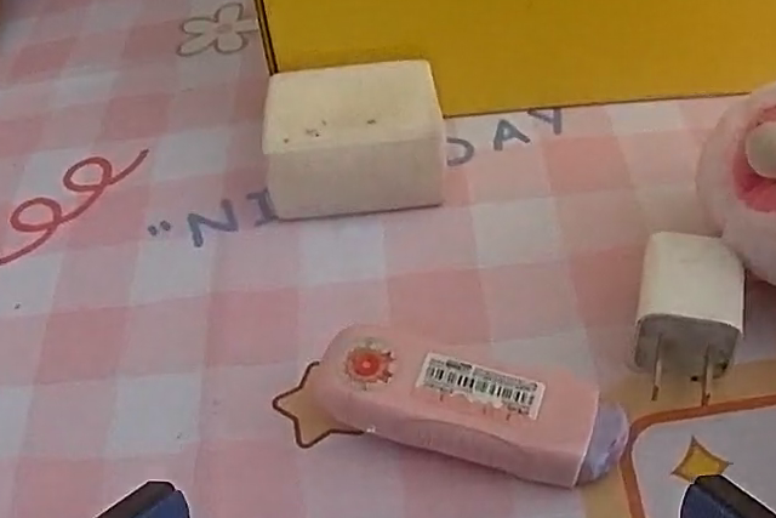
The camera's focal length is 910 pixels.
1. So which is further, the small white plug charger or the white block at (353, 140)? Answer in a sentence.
The more distant is the white block.
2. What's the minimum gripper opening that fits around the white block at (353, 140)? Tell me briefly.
Looks like 0.052 m.
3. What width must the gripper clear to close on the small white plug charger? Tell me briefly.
0.026 m or so.
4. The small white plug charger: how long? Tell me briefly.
Looks like 0.037 m.
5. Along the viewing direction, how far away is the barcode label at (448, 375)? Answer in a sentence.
I'd estimate 0.212 m.
